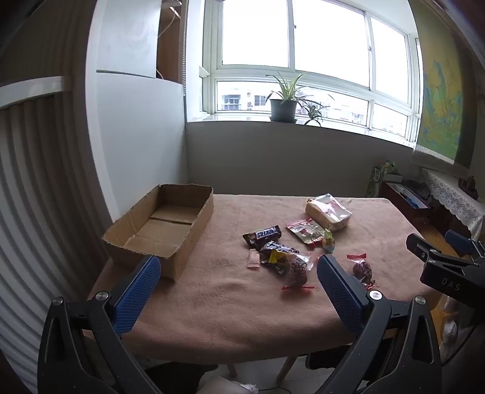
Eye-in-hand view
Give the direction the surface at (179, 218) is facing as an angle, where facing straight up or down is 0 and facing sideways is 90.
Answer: about 2 degrees
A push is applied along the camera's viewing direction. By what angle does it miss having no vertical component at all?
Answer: about 28 degrees
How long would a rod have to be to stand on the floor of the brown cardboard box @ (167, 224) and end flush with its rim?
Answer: about 6 cm
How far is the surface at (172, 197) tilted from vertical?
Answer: about 9 degrees
